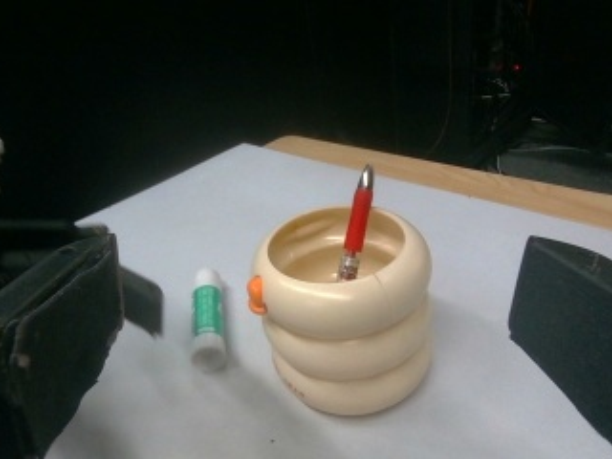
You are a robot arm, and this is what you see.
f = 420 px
How far into the scene is the spot at pixel [417, 33], counting from the camera? (in feet)
roughly 4.6 feet
Tell me if the spot at pixel [578, 352] is beyond 0.5 feet from the camera. (Y/N)
N
Determine whether the spot at pixel [259, 211] is located at a distance greater than 1 foot from the camera. (Y/N)
Y
depth from camera for the spot at pixel [502, 113]
(in feet)
roughly 5.9 feet
does the camera sit more than 2 feet from the spot at pixel [437, 94]
(Y/N)
Y
Estimate, in the real 3D scene, the distance from the spot at pixel [417, 33] to the spot at pixel [437, 94]. (in feet)
roughly 0.7 feet
depth from camera for the spot at pixel [490, 199]
(in feet)
roughly 1.6 feet
Tell me how far it is between the spot at pixel [502, 113] and the spot at pixel [490, 199]. (in feet)
roughly 5.0 feet
